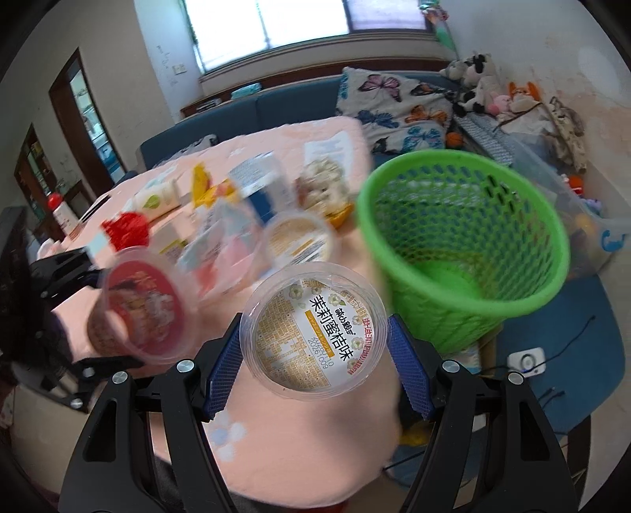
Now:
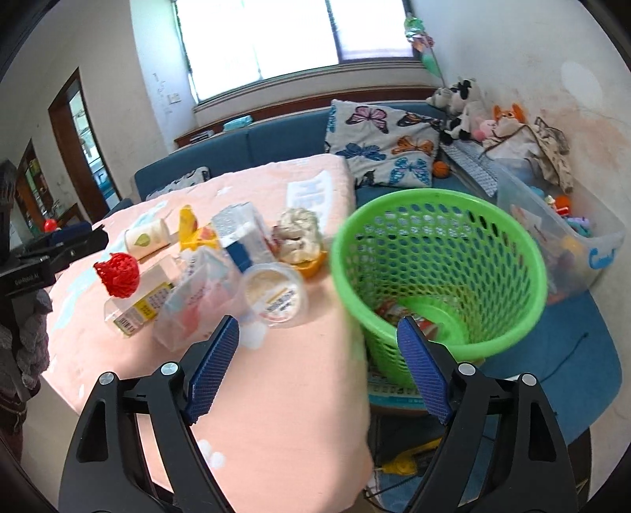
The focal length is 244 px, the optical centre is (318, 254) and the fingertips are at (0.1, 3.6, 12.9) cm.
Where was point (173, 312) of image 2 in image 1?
[188, 269]
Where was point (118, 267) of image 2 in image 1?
[127, 225]
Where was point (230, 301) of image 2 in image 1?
[250, 256]
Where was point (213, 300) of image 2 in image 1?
[231, 256]
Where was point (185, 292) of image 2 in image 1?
[202, 248]
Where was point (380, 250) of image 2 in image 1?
[401, 210]
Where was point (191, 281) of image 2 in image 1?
[208, 236]
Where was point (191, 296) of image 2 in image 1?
[207, 252]
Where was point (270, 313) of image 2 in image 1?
[296, 266]
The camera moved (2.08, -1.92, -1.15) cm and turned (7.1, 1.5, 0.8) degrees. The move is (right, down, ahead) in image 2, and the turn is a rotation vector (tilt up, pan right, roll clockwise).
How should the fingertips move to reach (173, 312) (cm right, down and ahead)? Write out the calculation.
Match in image 1: (188, 269)
Lens distortion: too large to triangulate
Depth by eye: about 22.1 cm
Right of the camera: about -15.4 cm
Down from the camera: about 6.2 cm
Offset = (right, down, depth) - fingertips = (-15.4, 6.2, 22.1) - (0.1, 3.6, 12.9) = (-15.5, 2.6, 9.2) cm
Would closing now pinch that exact spot? no
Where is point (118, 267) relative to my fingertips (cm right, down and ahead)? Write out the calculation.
Match in image 1: (127, 225)
Lens distortion: too large to triangulate
Depth by eye: about 20.6 cm
Right of the camera: about -22.6 cm
Down from the camera: about 1.5 cm
Offset = (right, down, depth) - fingertips = (-22.6, 1.5, 20.6) - (0.1, 3.6, 12.9) = (-22.7, -2.1, 7.7) cm
Would closing now pinch that exact spot? no
